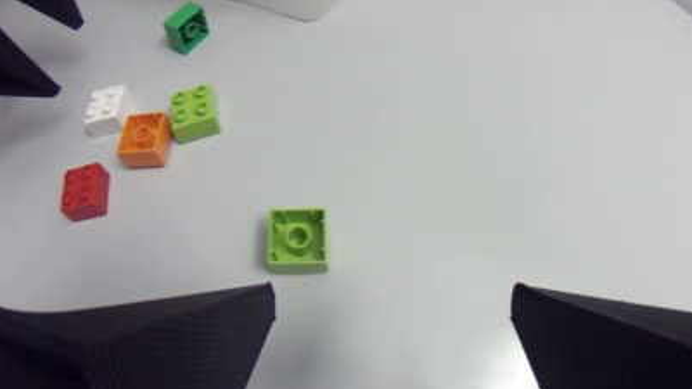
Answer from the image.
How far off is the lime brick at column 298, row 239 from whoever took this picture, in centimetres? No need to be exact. About 22 centimetres.
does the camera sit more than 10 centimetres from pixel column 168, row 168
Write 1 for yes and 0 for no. 1
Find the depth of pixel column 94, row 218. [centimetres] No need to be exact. About 23 centimetres.
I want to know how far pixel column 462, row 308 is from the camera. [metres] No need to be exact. About 0.21 metres.
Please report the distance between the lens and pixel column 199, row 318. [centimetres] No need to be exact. About 7 centimetres.
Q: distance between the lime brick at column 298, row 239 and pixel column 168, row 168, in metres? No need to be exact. About 0.11 metres.
